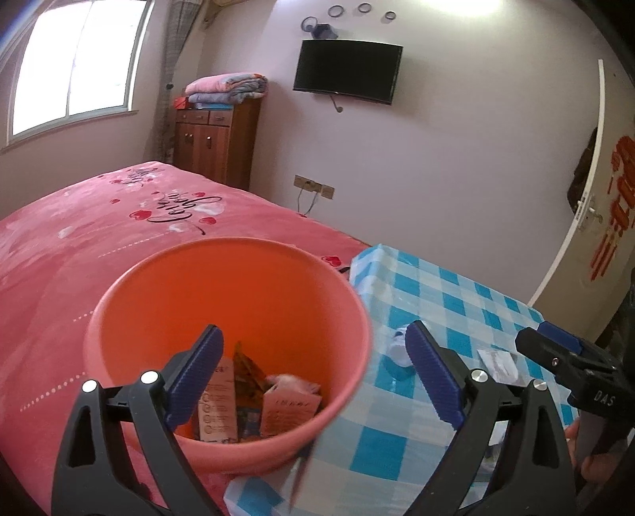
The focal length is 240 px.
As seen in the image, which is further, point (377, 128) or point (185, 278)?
point (377, 128)

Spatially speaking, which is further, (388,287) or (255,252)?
(388,287)

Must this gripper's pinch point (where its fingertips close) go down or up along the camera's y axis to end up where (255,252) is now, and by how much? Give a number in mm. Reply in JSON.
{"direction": "up", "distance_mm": 43}

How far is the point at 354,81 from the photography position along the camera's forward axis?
4.023 ft

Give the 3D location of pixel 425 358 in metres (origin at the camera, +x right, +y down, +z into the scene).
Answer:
(0.047, 0.042, 0.089)

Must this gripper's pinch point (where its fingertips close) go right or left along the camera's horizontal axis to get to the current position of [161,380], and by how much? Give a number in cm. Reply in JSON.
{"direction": "left", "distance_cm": 5.2}

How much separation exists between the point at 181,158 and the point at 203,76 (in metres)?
0.99

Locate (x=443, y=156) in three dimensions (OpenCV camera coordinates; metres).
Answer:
(0.792, -0.627, 1.244)

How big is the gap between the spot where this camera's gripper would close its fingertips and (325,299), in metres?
0.10

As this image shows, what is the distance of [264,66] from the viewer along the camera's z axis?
1540 millimetres

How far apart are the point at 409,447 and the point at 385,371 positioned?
10.9 cm

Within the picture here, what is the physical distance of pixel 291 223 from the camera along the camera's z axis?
0.81 meters

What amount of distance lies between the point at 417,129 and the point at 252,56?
1.56 m

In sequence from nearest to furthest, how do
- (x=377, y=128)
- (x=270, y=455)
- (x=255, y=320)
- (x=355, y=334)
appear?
(x=270, y=455) < (x=355, y=334) < (x=255, y=320) < (x=377, y=128)

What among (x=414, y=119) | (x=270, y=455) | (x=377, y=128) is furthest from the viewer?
(x=377, y=128)

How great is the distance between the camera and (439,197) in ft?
4.48

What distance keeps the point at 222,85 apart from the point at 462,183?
5.757 feet

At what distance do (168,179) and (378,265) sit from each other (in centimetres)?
108.3

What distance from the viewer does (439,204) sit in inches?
54.54

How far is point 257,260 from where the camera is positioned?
0.26m

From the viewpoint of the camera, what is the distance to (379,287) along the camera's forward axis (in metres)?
0.43

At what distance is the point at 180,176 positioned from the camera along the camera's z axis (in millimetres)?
1056

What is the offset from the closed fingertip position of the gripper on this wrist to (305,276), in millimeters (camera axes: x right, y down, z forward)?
(-9, -17, 117)

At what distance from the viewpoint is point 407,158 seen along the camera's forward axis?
136.9 cm

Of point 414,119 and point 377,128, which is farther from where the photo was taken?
point 377,128

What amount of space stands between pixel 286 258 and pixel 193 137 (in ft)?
7.24

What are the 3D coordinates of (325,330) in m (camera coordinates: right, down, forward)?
(0.011, 0.068, 0.229)
